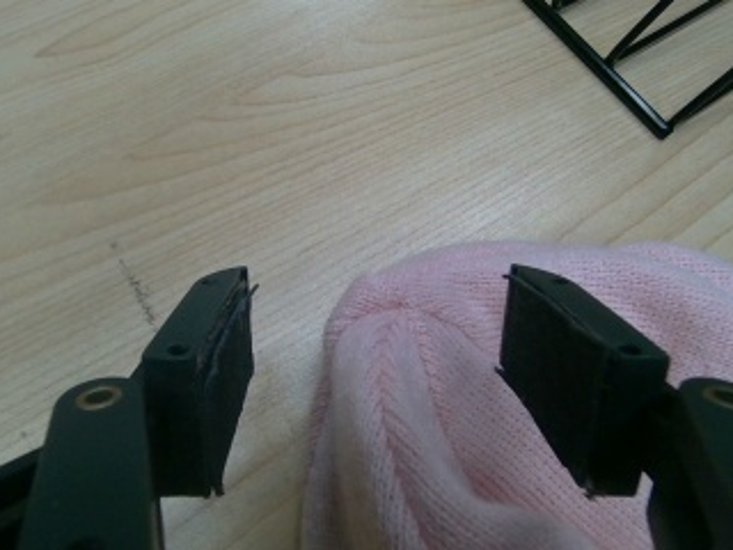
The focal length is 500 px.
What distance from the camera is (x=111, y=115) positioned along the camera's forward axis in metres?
0.162

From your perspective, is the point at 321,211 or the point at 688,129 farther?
the point at 688,129

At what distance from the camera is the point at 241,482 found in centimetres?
13.0

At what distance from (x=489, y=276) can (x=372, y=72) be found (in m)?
0.091

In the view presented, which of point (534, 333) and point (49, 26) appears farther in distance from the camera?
point (49, 26)

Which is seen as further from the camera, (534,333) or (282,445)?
(282,445)

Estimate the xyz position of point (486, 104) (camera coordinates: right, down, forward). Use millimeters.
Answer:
(43, -61, 182)

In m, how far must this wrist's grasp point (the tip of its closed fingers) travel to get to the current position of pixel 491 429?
0.040

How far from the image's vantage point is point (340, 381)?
11.5 centimetres

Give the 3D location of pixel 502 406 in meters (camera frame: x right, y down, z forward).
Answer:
(0.031, 0.031, 0.118)

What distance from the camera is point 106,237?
0.148m

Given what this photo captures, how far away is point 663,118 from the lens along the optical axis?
7.46 inches

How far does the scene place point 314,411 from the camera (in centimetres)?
13.9

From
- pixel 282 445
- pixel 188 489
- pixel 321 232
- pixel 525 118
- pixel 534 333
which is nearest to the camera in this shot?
pixel 188 489

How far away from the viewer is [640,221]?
0.569 feet

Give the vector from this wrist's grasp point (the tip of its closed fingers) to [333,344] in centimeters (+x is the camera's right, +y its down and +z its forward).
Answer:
(-1.0, 1.2, 2.6)

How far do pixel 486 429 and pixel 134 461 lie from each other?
0.084 metres

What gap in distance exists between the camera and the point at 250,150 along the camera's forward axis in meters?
0.164

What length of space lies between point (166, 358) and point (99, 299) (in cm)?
9.1

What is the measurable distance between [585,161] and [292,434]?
0.441ft

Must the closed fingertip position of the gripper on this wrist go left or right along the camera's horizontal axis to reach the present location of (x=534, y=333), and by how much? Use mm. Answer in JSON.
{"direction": "right", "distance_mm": 30}

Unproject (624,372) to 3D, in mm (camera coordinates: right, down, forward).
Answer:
(36, 14, 73)

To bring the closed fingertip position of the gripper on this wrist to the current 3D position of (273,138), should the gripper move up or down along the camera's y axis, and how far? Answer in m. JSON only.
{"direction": "up", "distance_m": 0.054}

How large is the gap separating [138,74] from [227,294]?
124mm

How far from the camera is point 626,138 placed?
184 mm

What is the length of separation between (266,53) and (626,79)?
0.135 meters

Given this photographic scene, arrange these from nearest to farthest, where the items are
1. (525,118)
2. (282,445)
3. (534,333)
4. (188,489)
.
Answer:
(188,489) → (534,333) → (282,445) → (525,118)
